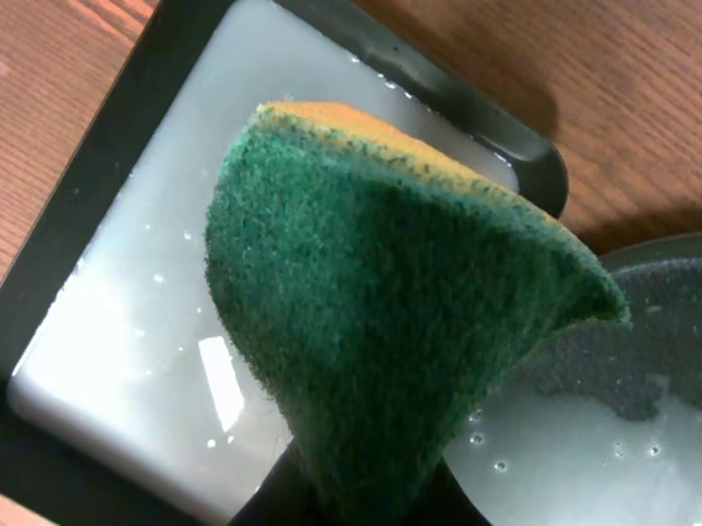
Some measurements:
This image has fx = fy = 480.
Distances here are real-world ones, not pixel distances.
| pixel (438, 342) → pixel (388, 88) length | 0.20 metres |
| point-to-point distance pixel (348, 351)–pixel (483, 493) | 0.24 metres |
| viewer distance to pixel (84, 441) | 0.26 metres |
| farther of pixel (483, 493) and pixel (438, 342) | Pixel (483, 493) |
| pixel (480, 314) range from camera | 0.06 metres |
| distance from pixel (480, 314) to pixel (382, 92) | 0.19 metres |
| depth to pixel (388, 88) | 0.23 metres |
